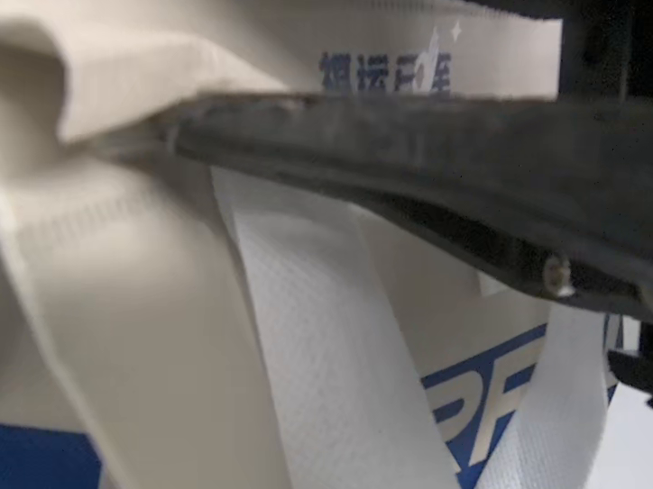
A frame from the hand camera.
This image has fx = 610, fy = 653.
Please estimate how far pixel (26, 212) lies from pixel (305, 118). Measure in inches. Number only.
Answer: 1.2
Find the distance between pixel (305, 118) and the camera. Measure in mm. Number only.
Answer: 64
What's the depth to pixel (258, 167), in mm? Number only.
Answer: 67
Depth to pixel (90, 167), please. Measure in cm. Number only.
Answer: 6.4
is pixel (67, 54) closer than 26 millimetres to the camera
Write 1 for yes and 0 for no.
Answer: 0
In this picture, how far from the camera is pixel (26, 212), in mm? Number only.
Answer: 58
